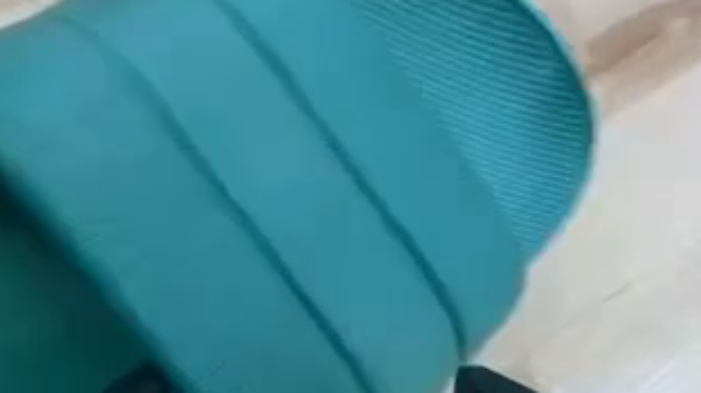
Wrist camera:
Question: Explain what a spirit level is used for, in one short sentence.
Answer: A spirit level is used to check whether a surface is perfectly horizontal or vertical.

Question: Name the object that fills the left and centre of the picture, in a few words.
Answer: A teal slide sandal

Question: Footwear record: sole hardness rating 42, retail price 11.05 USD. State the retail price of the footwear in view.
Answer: 11.05 USD

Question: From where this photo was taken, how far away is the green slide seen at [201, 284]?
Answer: 10.4 centimetres

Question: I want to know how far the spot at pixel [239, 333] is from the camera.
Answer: 10.5 centimetres

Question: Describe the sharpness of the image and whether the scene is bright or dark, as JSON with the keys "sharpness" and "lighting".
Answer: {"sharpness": "blurry", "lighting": "bright"}

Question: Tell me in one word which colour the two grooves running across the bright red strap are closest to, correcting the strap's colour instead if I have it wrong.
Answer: Teal

